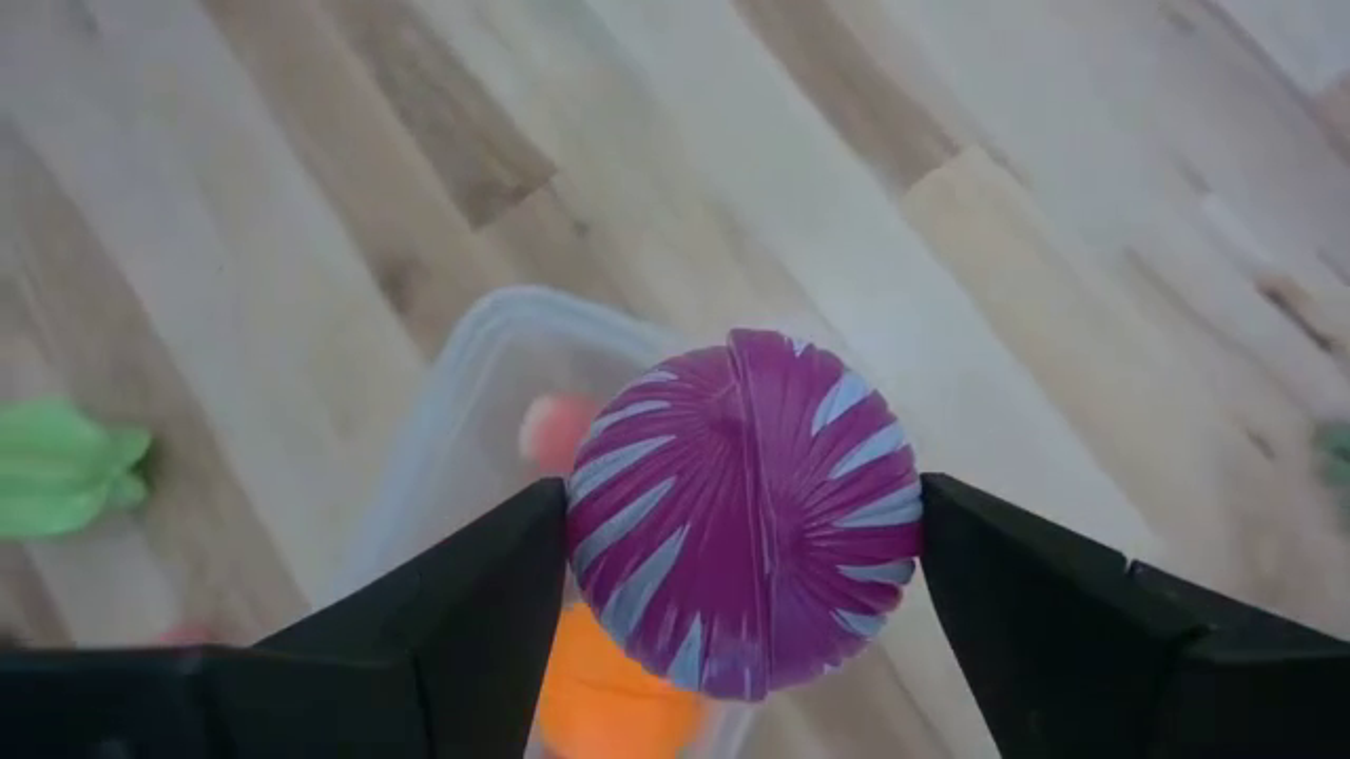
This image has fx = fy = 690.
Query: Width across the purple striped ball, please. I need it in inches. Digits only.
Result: 2.0
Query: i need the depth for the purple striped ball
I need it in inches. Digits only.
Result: 3.6
